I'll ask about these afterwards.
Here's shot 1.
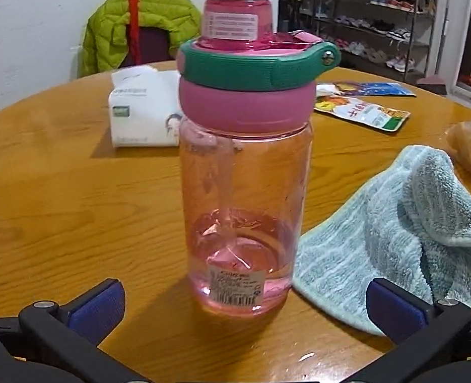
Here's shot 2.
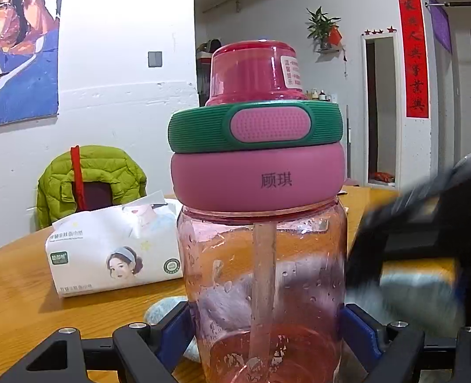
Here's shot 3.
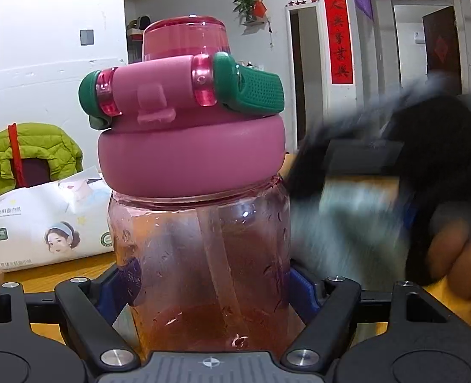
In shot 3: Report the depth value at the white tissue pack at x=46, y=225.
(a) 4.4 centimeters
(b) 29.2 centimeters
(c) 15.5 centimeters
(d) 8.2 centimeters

(b) 29.2 centimeters

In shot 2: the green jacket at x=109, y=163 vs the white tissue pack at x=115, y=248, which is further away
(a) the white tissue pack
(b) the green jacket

(b) the green jacket

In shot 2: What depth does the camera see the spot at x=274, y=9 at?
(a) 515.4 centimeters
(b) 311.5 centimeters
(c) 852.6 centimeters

(b) 311.5 centimeters

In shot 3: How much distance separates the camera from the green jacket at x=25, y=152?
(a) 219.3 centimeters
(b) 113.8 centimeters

(b) 113.8 centimeters

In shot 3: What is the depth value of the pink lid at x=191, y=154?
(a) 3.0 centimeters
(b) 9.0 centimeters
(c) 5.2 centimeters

(b) 9.0 centimeters

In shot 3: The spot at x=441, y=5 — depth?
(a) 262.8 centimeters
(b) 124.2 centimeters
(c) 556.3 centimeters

(a) 262.8 centimeters

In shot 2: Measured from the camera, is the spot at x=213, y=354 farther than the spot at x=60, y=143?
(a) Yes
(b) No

(b) No

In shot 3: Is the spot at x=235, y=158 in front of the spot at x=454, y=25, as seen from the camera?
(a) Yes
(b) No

(a) Yes

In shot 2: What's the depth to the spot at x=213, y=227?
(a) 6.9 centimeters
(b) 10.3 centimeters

(b) 10.3 centimeters

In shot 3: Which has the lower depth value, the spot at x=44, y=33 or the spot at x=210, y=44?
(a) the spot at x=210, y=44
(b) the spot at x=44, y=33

(a) the spot at x=210, y=44

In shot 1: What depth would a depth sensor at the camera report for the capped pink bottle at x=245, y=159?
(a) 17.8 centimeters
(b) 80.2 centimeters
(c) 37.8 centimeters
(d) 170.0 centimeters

(a) 17.8 centimeters

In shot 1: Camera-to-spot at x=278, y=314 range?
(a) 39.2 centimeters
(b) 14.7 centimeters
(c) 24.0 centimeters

(c) 24.0 centimeters

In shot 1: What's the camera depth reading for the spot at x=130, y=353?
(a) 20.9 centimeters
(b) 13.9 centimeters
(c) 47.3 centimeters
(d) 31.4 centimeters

(a) 20.9 centimeters

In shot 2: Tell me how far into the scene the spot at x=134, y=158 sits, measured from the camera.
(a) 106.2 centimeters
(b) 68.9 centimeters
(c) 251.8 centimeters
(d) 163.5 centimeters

(d) 163.5 centimeters

